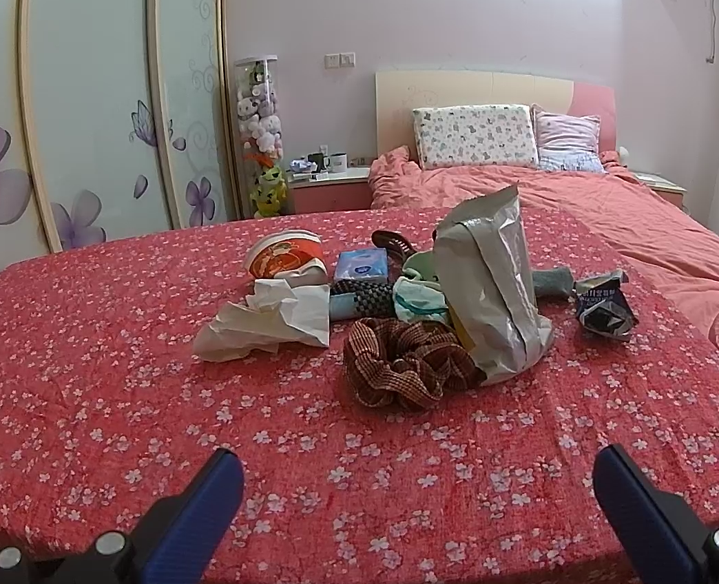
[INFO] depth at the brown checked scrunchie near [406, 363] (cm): 27.8
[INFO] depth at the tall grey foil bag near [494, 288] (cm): 29.2
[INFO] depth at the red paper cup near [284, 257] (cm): 43.6
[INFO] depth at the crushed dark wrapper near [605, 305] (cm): 31.9
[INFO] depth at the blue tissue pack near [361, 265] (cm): 43.6
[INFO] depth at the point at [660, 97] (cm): 211.8
